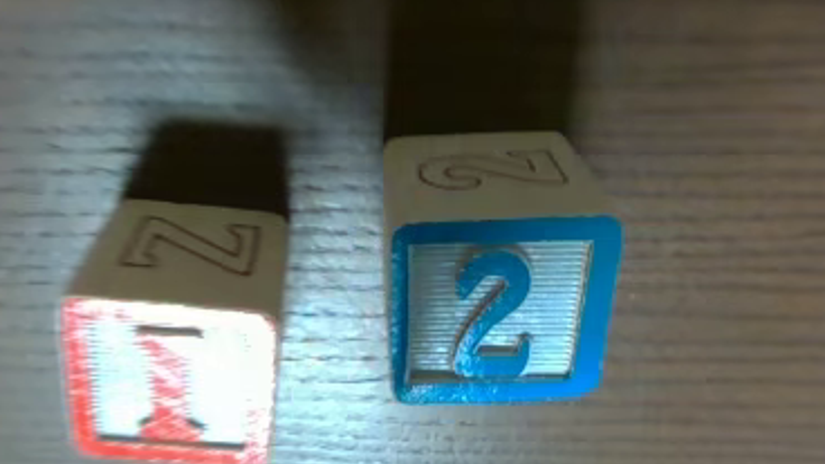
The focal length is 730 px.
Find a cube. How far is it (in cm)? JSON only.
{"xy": [171, 314], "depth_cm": 9.8}
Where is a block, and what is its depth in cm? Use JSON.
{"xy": [498, 227], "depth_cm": 9.2}
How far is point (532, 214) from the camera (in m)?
0.09
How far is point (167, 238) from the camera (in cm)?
11.2
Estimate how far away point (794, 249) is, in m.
0.13
